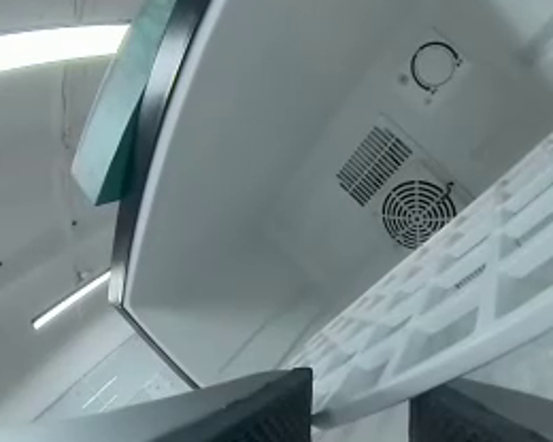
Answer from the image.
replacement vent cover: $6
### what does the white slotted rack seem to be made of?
it looks like it's made of plastic.

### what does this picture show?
it's a tilted view into a white, fridge-like compartment with vents and a slotted white rack, with the dark gripper tips at the bottom and ceiling lights off to the left.

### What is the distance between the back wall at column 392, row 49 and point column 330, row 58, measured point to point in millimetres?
89 mm

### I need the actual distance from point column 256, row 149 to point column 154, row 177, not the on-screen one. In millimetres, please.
87 mm

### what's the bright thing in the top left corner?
it's a glowing white light on the ceiling.

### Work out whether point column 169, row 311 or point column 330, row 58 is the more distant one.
point column 169, row 311

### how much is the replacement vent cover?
6 dollars

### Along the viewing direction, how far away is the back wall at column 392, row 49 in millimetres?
260 mm

